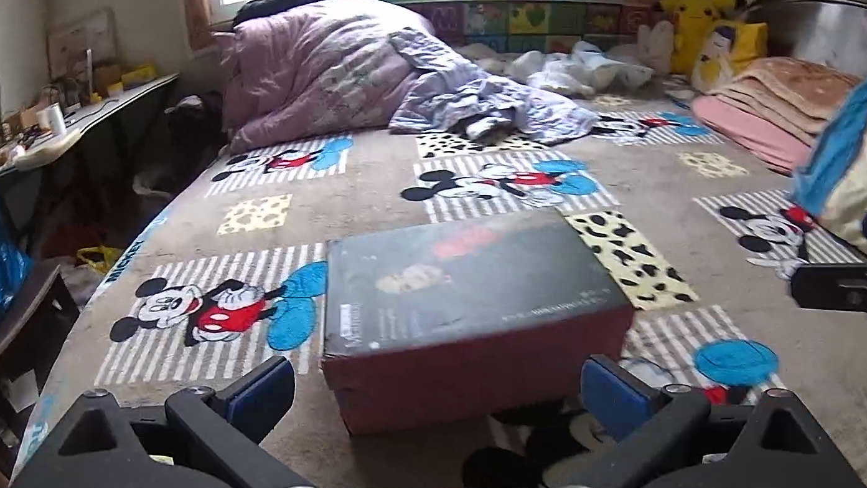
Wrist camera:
Quick check: width of the box at (461, 319), in cm?

27.4 centimetres

I'd like the distance from the camera to the box at (461, 319). [cm]

40.5 centimetres

